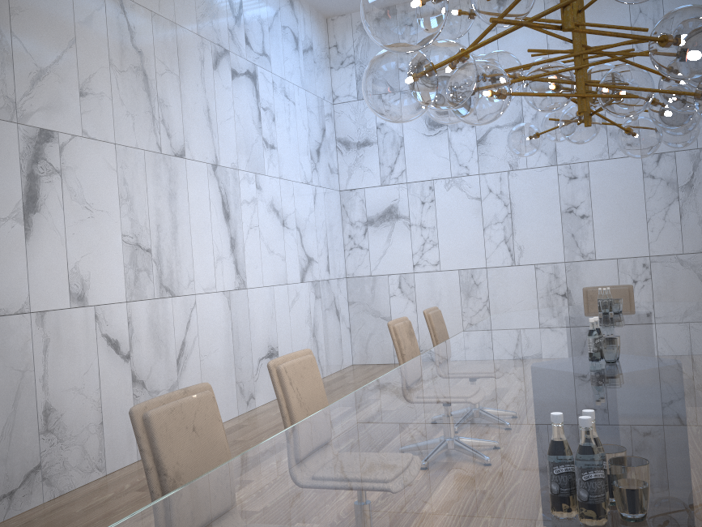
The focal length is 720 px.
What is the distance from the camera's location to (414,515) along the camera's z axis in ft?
5.19

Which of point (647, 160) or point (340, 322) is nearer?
point (647, 160)

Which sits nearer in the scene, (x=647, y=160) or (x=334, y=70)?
(x=647, y=160)

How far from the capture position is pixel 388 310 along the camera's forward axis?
33.2 feet

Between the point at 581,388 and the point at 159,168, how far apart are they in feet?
14.3

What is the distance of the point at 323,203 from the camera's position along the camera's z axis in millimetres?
9693

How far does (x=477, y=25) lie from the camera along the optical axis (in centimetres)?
961

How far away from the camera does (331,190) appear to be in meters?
10.0

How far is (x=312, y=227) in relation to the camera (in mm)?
9280

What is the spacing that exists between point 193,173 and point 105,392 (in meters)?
2.29

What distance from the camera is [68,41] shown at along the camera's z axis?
17.0 feet

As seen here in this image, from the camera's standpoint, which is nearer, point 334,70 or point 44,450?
point 44,450

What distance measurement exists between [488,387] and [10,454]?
311 centimetres

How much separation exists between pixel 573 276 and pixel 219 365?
4.82 m

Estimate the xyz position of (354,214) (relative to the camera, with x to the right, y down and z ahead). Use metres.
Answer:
(0.05, -0.70, 10.25)

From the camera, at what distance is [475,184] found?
9.66m

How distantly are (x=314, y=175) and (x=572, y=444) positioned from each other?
7664mm

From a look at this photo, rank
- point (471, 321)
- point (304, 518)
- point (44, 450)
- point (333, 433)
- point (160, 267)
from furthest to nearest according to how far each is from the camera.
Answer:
point (471, 321)
point (160, 267)
point (44, 450)
point (333, 433)
point (304, 518)

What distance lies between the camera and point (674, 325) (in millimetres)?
4895

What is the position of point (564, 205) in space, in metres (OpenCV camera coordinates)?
(2.74, -0.74, 9.28)

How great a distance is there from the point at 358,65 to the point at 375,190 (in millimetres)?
1792

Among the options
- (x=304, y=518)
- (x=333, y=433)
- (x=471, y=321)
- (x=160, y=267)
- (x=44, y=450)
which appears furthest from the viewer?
(x=471, y=321)

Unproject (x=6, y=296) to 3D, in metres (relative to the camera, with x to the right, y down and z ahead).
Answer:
(-2.18, 0.21, 4.49)
